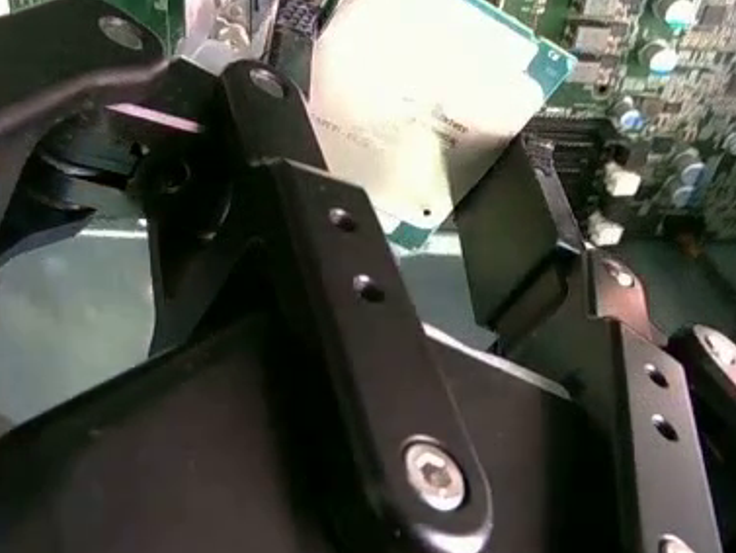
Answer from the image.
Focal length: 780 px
Prompt: How far into the scene is the spot at pixel (106, 233), counting from the camera? Round it.
Response: 26 cm

Prompt: How far into the scene is the spot at pixel (715, 428), counting from the camera? Round it.
Response: 12 cm

Prompt: How far into the scene is the spot at pixel (77, 247), counting from the camera? Round it.
Response: 26 cm

Prompt: How far into the scene is the spot at pixel (36, 34), counting from the camera? Round it.
Response: 9 cm

Prompt: How far into the scene is the spot at pixel (500, 206), counting from the camera? Round it.
Response: 15 cm

Prompt: How far into the scene is the spot at pixel (586, 432), counting from the camera? Round it.
Response: 10 cm

Prompt: Report the depth value at the spot at pixel (549, 28). Round it.
Response: 23 cm

